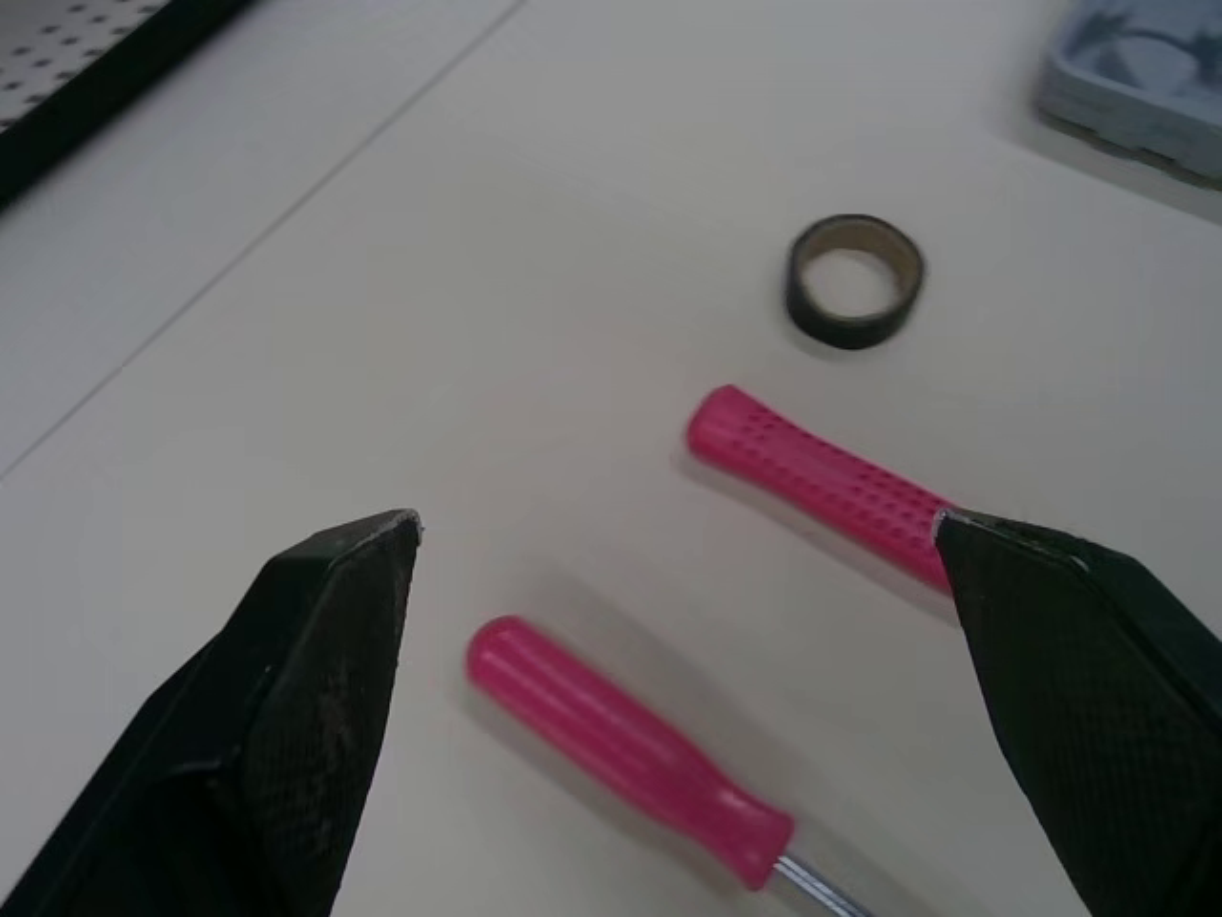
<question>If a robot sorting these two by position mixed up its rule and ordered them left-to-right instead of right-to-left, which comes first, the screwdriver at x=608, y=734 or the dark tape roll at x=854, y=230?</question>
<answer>the screwdriver</answer>
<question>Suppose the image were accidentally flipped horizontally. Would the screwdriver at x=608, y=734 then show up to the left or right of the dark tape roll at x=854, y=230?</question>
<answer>right</answer>
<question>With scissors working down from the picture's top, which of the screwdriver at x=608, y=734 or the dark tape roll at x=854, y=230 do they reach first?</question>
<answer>the dark tape roll</answer>
